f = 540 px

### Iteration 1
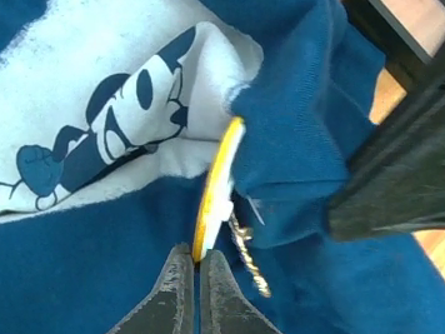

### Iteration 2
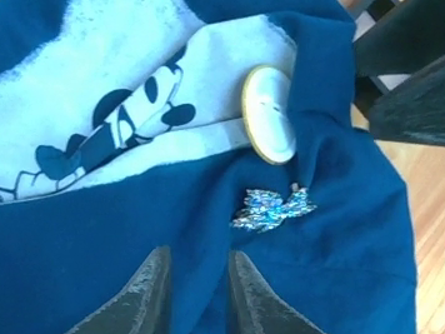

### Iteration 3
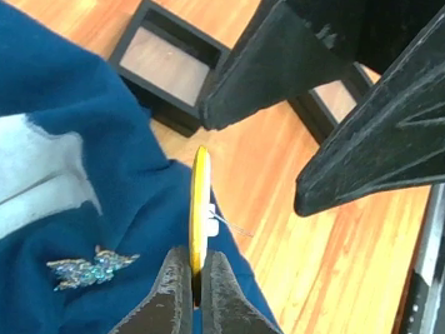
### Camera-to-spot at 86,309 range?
The camera is 26.4 centimeters from the spot at 86,309.

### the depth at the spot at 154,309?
Looks like 9.7 centimeters.

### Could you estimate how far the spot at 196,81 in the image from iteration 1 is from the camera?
About 17.1 centimeters from the camera.

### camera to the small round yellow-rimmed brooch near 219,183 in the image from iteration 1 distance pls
Roughly 14.3 centimeters.

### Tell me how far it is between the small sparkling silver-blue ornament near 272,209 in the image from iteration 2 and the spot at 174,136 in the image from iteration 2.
Best guess: 5.5 centimeters.

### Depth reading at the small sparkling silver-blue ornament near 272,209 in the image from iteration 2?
I'd say 24.5 centimeters.

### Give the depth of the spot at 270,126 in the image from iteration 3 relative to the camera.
39.1 centimeters.

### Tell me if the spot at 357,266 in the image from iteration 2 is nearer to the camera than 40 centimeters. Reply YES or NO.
YES.

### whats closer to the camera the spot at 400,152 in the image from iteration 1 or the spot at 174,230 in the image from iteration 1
The spot at 400,152 in the image from iteration 1.

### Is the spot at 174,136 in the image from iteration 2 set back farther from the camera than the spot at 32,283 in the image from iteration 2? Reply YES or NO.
YES.

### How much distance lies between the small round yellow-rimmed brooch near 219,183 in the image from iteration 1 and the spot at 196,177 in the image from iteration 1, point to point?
About 6.5 centimeters, straight-line.

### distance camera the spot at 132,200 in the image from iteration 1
Maybe 20.5 centimeters.

